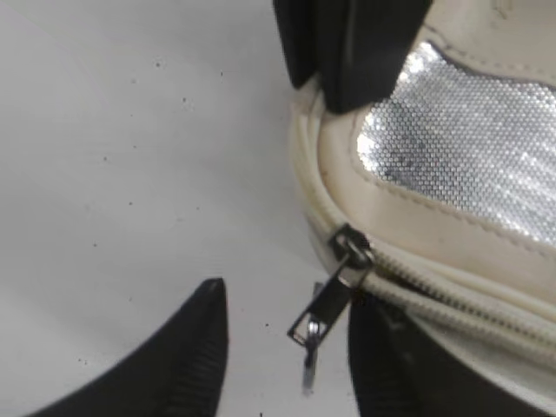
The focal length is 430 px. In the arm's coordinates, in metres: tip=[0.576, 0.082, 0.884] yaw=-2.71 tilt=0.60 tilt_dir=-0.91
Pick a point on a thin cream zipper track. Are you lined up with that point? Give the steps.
Thin cream zipper track: pixel (481, 316)
Going straight down, the gripper lands at: (316, 304)
Gap right in the image ≈ 0.046 m
Gap up in the image ≈ 0.003 m
Image right, in the arm's axes = (cos(yaw), sin(yaw)) = (cos(-2.71), sin(-2.71)) = (-0.908, -0.418)
Image up, in the arm's axes = (-sin(yaw), cos(yaw)) = (0.418, -0.908)
Move = gap right · image right + gap up · image up = 0.046 · (-0.908, -0.418) + 0.003 · (0.418, -0.908) = (-0.041, -0.022) m
Target = tip + move = (0.576, 0.082) + (-0.041, -0.022) = (0.535, 0.060) m
Distance to move = √((-0.041)² + (-0.022)²) = 0.047 m
Lined up (within 0.02 m)? 0.047 ≥ 0.02, so no
